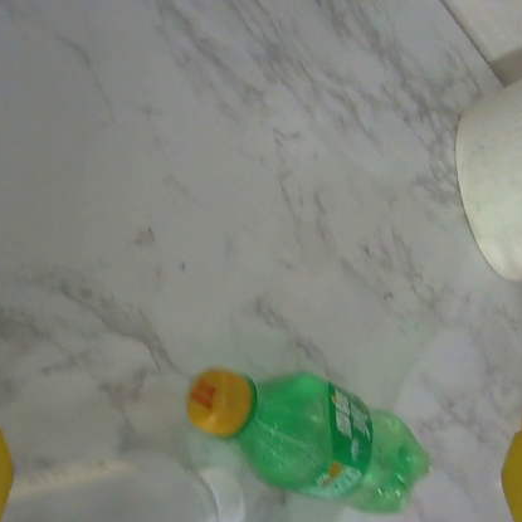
Query: If someone wants the gripper to touch the label at pixel 350,435, which way, left or right, should they move it in the camera's view?
Result: right
Query: If the aim is to nudge the label at pixel 350,435 so it ends up nearer the yellow cap at pixel 220,403, should the gripper contact the label at pixel 350,435 on its left or right side from the camera's perspective?
Result: right
